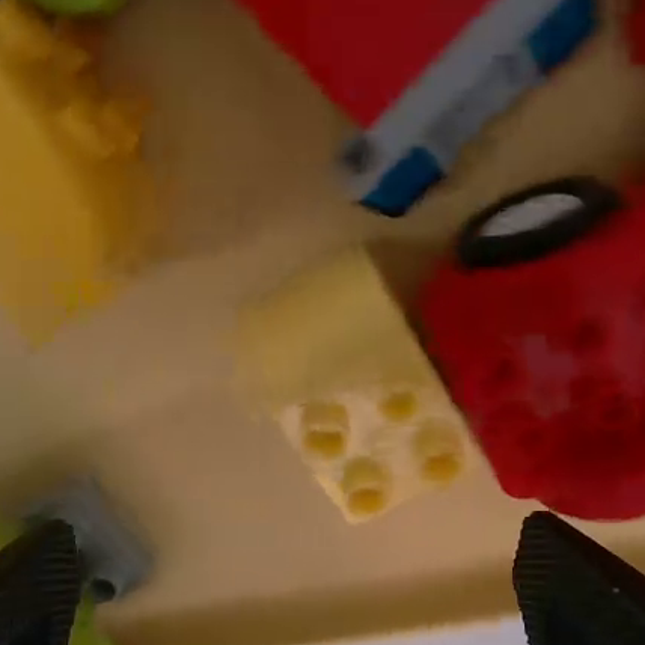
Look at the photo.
Query: After going 13 mm forward, am I still short of the pale yellow block at (366, 406)? Yes or no?
Result: Yes
Query: Tell me the gap between the fingertips and the red vehicle at (600, 347). In mm, please. A rough figure will do. Use a full sentence.
Result: From the end effector fingertips to the red vehicle at (600, 347) it is 62 mm.
Query: Relative to the gripper's current aim, how far over and up or down is the pale yellow block at (366, 406)? In mm, please. A rough figure will do. Use a full sentence.
Result: For a straight-on approach to the pale yellow block at (366, 406), shift the end effector 14 mm to the right and 9 mm up.
